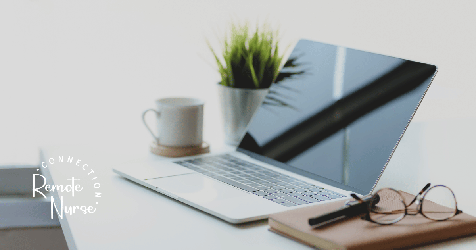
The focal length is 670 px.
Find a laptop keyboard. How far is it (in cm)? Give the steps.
Position in the image: (259, 180)
Edges: (175, 161), (346, 195)
Size in pixels = √((346 − 175)² + (195 − 161)²) = 174 px
True size ≈ 24.7 cm
Distance = focal length × true size ÷ size in pixels = 670 × 24.7 ÷ 174 = 95.1 cm
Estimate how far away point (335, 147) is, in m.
0.99
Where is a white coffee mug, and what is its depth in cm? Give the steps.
Position in the image: (178, 122)
Edges: (142, 120), (202, 122)
Size in pixels = √((202 − 142)² + (122 − 120)²) = 60 px
True size ≈ 9.8 cm
Distance = focal length × true size ÷ size in pixels = 670 × 9.8 ÷ 60 = 109.4 cm
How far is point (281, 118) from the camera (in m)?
1.08
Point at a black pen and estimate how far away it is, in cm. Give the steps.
Position in the image: (345, 210)
Edges: (309, 224), (379, 197)
Size in pixels = √((379 − 309)² + (224 − 197)²) = 75 px
True size ≈ 8.8 cm
Distance = focal length × true size ÷ size in pixels = 670 × 8.8 ÷ 75 = 78.6 cm
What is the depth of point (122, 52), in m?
1.30
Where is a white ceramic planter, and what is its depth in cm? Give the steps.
Position in the image: (238, 109)
Edges: (228, 143), (244, 88)
Size in pixels = √((244 − 228)² + (143 − 88)²) = 57 px
True size ≈ 9.8 cm
Distance = focal length × true size ÷ size in pixels = 670 × 9.8 ÷ 57 = 115.2 cm
